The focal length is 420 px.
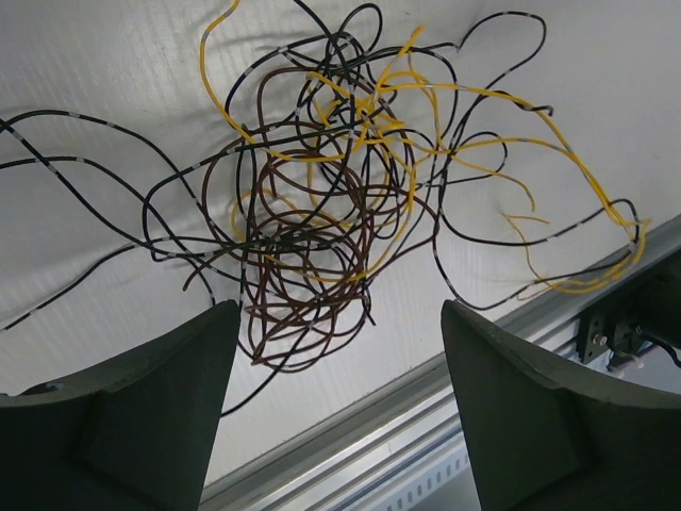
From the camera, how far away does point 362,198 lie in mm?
207

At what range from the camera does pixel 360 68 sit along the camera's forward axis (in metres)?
0.188

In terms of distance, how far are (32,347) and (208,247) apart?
8.5 centimetres

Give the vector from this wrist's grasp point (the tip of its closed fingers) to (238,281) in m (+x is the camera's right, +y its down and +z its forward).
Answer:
(-0.043, -0.011, 0.060)

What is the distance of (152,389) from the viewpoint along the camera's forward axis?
8.6cm

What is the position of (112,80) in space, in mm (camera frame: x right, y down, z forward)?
(-79, -70, 151)

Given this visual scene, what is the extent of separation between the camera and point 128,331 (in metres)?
0.195

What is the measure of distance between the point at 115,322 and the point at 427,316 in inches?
7.55

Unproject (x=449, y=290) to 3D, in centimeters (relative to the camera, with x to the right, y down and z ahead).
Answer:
(8.4, 1.4, 28.5)

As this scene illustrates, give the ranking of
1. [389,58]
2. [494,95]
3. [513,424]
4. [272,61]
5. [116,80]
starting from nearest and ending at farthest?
[513,424] → [116,80] → [272,61] → [389,58] → [494,95]

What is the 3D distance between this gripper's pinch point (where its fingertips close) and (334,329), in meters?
0.097

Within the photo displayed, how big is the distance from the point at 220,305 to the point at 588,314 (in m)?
0.380

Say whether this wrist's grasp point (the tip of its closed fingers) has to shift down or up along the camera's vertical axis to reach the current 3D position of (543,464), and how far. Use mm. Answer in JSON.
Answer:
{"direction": "down", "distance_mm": 18}

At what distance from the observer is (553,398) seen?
7.0 cm

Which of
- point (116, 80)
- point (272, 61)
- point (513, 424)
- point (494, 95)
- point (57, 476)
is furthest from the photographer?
point (494, 95)

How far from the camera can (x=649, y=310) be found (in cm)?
40.2

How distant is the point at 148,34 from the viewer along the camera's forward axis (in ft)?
0.492

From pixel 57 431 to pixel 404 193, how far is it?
7.72 inches

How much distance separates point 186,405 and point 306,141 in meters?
0.133

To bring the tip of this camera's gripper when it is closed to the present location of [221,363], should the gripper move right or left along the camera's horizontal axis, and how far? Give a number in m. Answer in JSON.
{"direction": "left", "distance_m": 0.032}

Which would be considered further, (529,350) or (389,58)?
(389,58)

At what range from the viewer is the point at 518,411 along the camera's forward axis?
85mm

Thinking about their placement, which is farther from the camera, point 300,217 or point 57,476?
point 300,217

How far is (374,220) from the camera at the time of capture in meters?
0.229

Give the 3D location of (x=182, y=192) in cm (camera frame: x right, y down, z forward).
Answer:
(-6.3, -3.4, 17.9)

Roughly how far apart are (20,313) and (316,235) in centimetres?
13.2

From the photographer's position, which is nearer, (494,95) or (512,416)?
(512,416)
